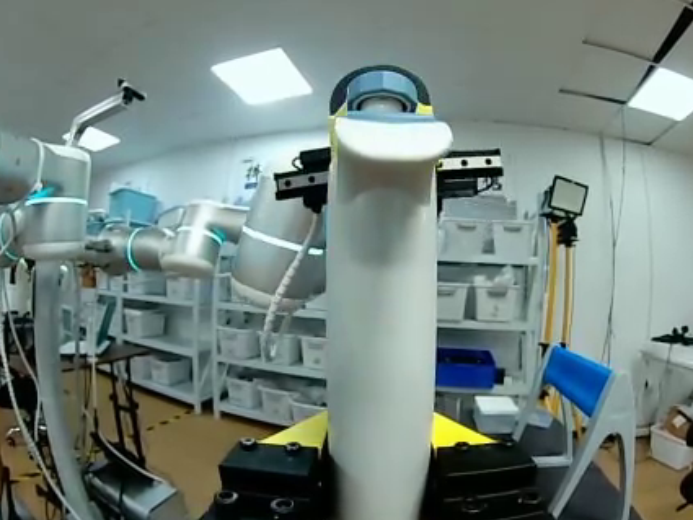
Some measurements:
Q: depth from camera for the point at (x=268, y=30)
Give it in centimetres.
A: 176.6
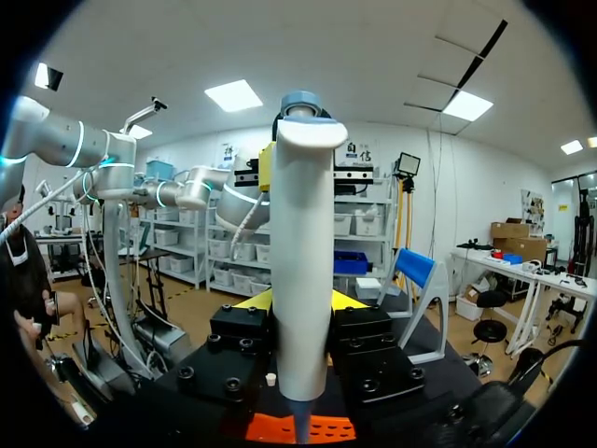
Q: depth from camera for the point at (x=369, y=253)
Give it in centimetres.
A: 258.2
